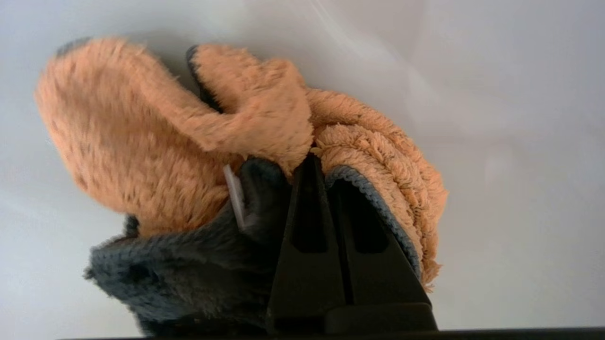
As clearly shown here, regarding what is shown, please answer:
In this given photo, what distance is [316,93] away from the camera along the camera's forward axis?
0.13 meters

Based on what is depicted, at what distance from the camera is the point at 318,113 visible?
126 millimetres
